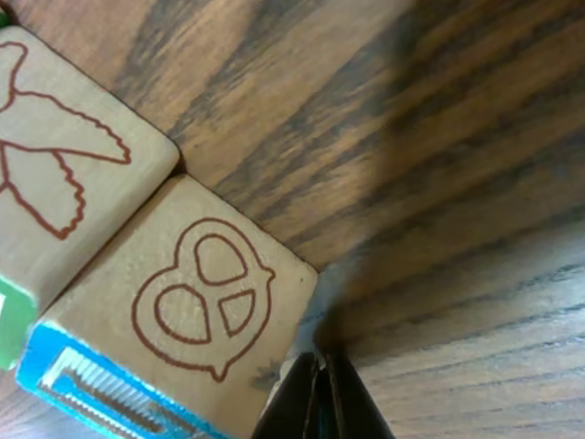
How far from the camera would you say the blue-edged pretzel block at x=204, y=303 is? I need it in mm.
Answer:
70 millimetres
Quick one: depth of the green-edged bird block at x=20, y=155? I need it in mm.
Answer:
63 millimetres
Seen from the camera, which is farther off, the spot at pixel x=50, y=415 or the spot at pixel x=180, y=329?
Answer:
The spot at pixel x=50, y=415
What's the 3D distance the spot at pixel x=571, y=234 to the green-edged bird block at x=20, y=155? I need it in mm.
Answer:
74 millimetres
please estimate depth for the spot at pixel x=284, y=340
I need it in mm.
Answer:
73 millimetres
